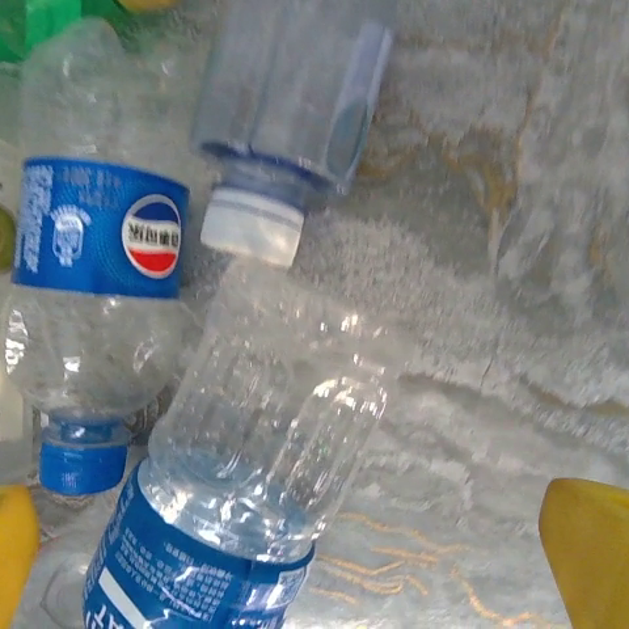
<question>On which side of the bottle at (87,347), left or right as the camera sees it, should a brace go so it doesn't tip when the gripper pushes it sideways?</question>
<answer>left</answer>
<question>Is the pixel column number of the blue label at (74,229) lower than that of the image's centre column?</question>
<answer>yes</answer>
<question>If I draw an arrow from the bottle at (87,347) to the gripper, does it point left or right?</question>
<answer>right</answer>
